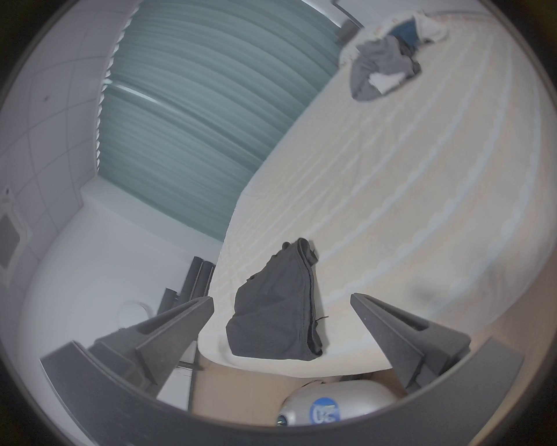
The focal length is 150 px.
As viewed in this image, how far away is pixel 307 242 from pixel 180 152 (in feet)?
6.41

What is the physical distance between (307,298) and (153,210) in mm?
2788

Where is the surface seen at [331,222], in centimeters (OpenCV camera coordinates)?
(10.2, -0.2, 28.3)

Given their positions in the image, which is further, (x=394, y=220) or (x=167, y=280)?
(x=167, y=280)

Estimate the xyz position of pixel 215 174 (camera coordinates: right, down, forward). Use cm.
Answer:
(-79.0, -61.9, 174.8)

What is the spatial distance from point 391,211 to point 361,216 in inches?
2.04

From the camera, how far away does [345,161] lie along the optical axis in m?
0.32

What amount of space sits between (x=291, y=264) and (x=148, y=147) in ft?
7.38

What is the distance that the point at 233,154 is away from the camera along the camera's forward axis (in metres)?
1.59

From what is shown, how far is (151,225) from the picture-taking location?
6.245 ft

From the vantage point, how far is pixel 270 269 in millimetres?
355

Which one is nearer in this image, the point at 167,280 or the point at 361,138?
the point at 361,138

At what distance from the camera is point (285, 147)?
901 millimetres

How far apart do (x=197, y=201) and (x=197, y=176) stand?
399mm

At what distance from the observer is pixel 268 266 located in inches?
14.59

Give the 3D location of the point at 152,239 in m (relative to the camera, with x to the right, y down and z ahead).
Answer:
(-1.963, 0.253, 1.919)

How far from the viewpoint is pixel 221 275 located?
735mm

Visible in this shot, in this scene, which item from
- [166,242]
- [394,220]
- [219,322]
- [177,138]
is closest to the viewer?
[394,220]

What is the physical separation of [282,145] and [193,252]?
2.06 m

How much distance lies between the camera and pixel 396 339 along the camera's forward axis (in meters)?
0.04

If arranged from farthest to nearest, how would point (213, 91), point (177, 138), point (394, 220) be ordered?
point (177, 138), point (213, 91), point (394, 220)

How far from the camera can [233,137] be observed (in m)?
1.45

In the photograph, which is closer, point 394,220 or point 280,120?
point 394,220
